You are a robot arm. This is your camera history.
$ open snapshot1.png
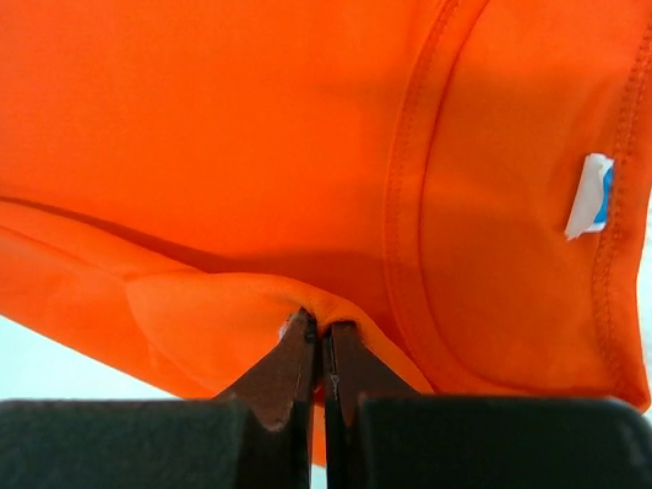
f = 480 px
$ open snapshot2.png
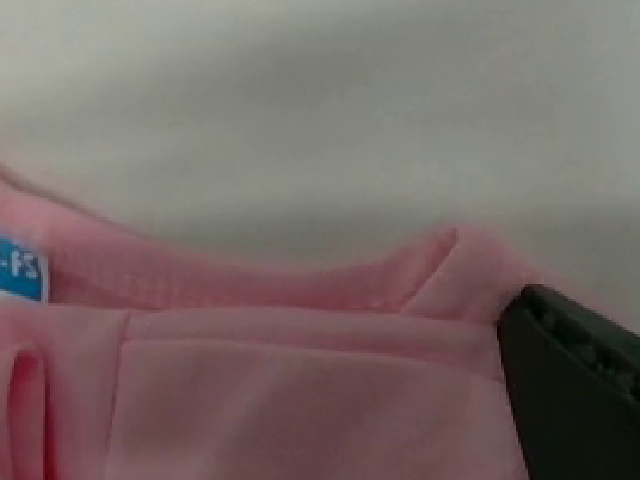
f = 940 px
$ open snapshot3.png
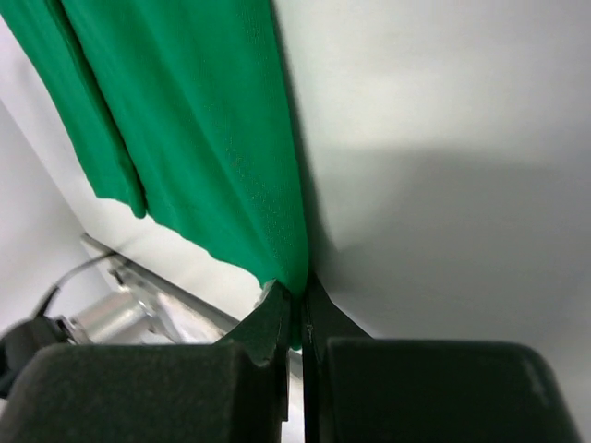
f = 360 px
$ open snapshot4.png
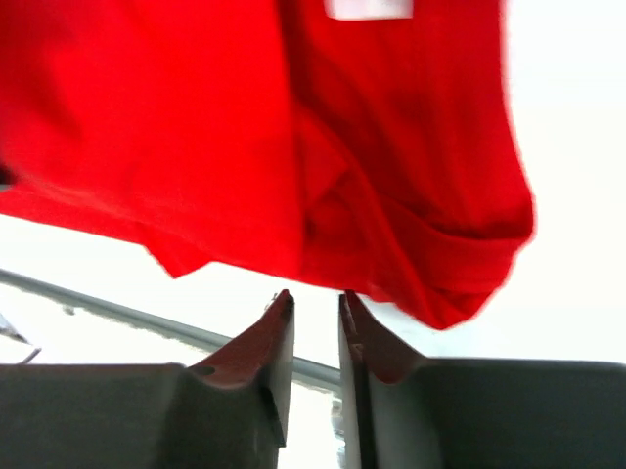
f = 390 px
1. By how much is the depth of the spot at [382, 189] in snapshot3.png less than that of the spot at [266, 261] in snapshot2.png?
79 millimetres.
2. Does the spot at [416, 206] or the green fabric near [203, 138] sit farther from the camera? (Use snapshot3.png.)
The green fabric near [203, 138].
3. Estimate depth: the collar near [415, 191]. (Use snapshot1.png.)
187 millimetres.
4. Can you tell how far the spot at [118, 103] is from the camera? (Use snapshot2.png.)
183 millimetres.
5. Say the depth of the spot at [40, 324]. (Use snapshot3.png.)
399 millimetres.
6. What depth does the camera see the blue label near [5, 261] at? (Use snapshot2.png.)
181 millimetres.
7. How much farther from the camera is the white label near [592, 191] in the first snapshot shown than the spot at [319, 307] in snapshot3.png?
54 millimetres.
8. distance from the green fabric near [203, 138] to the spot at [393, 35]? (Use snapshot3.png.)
98 millimetres.
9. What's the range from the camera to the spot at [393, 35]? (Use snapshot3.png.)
74 millimetres.
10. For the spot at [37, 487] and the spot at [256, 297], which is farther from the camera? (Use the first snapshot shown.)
The spot at [256, 297].
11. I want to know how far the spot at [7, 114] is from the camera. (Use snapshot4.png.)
172 millimetres.
